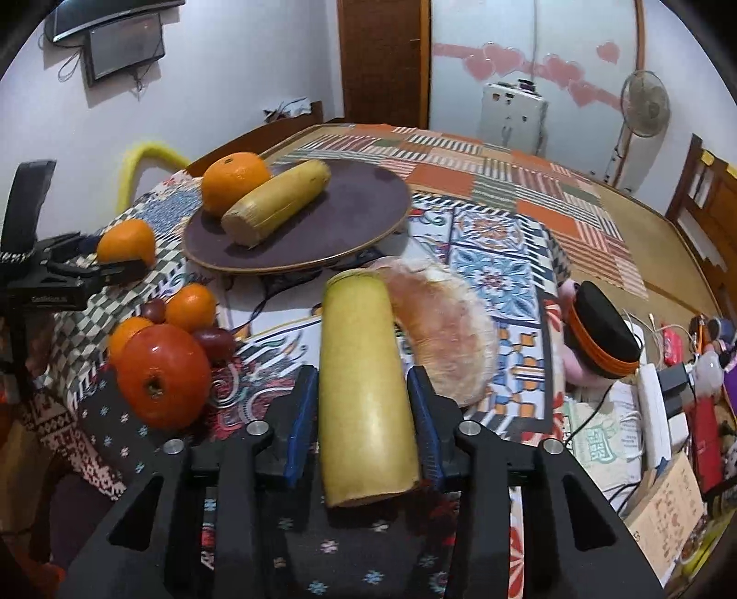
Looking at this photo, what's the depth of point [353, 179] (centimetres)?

~26.0 centimetres

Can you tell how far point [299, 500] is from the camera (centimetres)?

~9.8 centimetres

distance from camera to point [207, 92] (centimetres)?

~108.7 centimetres

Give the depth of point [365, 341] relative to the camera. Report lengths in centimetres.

~11.0 centimetres

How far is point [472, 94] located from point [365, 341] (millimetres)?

~2098 millimetres

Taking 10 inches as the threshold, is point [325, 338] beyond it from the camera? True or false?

false

